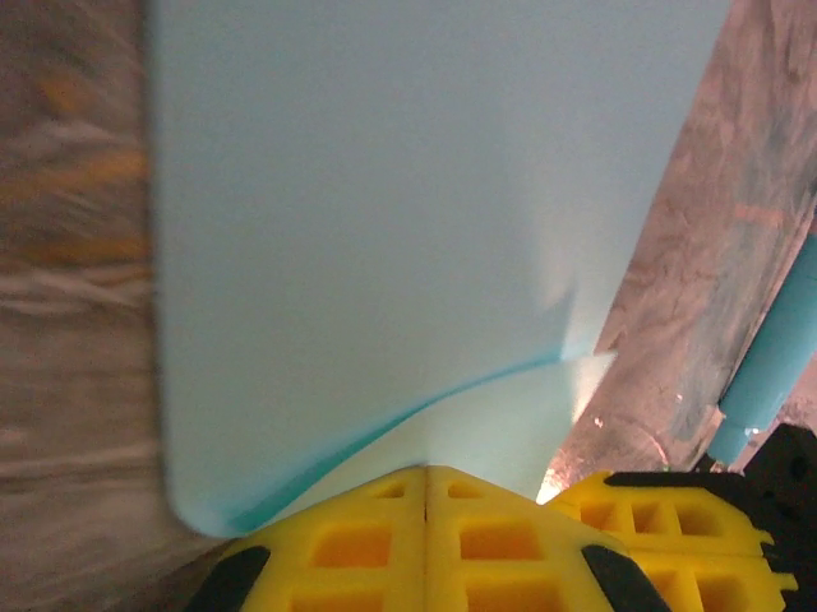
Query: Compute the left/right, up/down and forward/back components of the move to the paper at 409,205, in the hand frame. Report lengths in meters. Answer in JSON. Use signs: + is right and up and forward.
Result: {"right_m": -0.002, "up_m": 0.056, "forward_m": -0.005}
